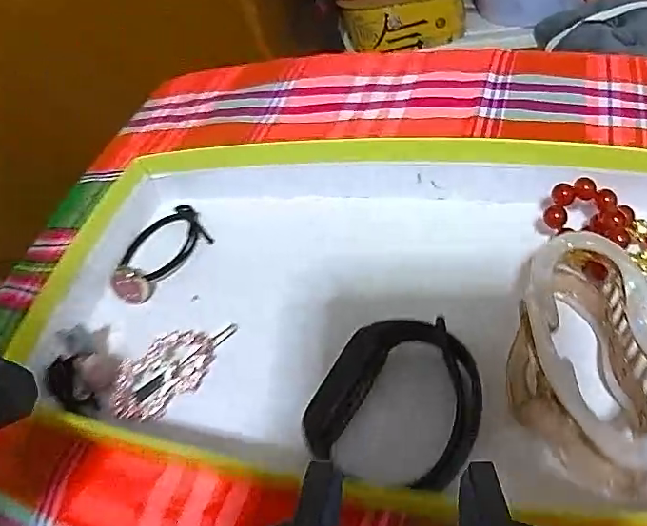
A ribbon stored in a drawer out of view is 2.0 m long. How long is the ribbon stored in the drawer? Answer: The ribbon in the drawer is 2.0 m long.
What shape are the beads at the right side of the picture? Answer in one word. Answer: Round
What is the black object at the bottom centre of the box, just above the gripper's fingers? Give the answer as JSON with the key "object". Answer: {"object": "black wristband"}
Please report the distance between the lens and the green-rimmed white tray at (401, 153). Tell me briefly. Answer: About 25.9 centimeters.
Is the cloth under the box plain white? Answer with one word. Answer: No
